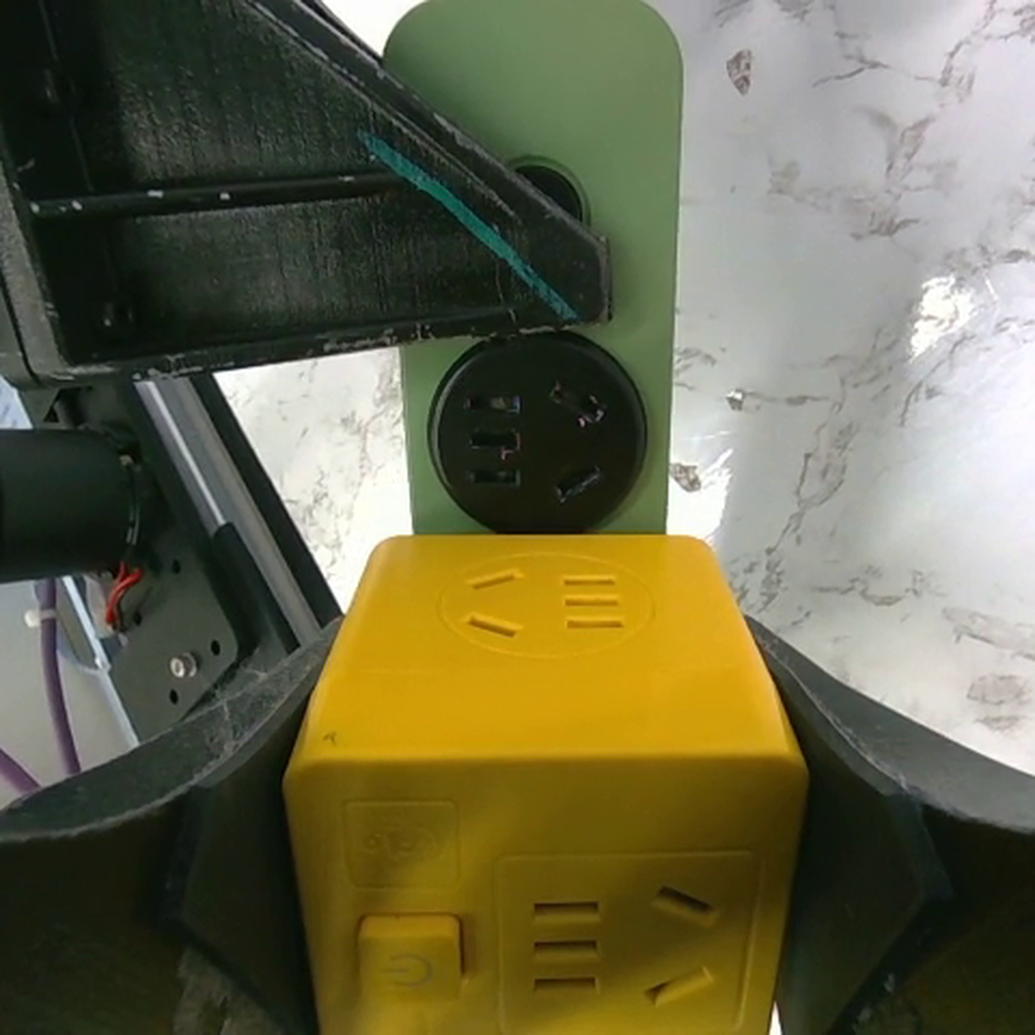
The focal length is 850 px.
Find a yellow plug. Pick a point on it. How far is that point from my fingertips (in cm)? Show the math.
Where the fingertips would meet: pixel (550, 637), depth ≈ 14.9 cm
Yellow plug: pixel (548, 777), depth ≈ 8.6 cm
Forward = object depth − fingertip depth = 8.6 − 14.9 = -6.3 cm
Right of the fingertips ≈ 0.1 cm
Down from the fingertips ≈ 0.6 cm
Total distance = √(forward² + right² + down²) = √((-6.3)² + 0.1² + 0.6²) = 6.3 cm
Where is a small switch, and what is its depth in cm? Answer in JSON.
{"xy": [408, 954], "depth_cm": 4.6}
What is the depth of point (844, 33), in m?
0.199
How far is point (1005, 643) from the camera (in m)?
0.189
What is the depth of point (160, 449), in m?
0.360
